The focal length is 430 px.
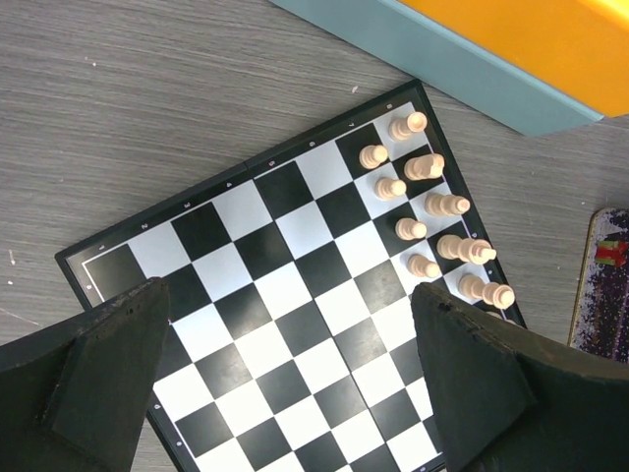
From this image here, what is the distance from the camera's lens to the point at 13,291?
283 mm

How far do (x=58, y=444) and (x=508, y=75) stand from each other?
0.289 meters

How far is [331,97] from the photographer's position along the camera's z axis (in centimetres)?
31.7

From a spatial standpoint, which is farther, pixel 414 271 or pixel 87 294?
pixel 414 271

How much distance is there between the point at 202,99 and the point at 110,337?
0.775 feet

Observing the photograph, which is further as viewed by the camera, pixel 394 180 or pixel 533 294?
pixel 533 294

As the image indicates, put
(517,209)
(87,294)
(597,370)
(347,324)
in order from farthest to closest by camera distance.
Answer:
(517,209) → (347,324) → (87,294) → (597,370)

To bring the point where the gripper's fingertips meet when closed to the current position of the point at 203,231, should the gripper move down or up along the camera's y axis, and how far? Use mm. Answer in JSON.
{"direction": "up", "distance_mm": 22}

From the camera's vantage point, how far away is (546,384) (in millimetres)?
71

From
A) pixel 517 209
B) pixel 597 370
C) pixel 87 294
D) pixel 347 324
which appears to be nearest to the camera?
pixel 597 370

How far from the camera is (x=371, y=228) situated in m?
0.312

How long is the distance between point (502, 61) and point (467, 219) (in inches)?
4.51

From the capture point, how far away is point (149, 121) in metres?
0.293

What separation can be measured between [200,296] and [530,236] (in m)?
0.267

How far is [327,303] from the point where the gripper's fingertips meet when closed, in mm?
163

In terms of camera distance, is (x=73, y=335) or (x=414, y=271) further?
(x=414, y=271)

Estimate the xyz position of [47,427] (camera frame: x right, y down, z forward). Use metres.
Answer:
(-0.048, 0.035, 0.074)

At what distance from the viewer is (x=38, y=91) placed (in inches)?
10.95

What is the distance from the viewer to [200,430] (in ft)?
0.973

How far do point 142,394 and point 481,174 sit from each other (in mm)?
303

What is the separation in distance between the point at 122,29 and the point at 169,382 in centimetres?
24.6

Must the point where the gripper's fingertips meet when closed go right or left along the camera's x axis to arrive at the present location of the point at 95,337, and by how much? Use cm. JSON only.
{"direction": "left", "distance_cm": 4.0}

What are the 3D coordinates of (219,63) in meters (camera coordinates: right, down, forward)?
(-0.068, -0.123, 0.300)

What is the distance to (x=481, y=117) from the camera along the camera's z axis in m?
0.340

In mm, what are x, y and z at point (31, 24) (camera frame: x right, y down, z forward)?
(-190, -142, 275)

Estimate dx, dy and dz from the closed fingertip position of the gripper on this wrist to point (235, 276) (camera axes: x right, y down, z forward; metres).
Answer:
(-0.047, 0.010, 0.146)

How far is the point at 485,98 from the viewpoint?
309 mm
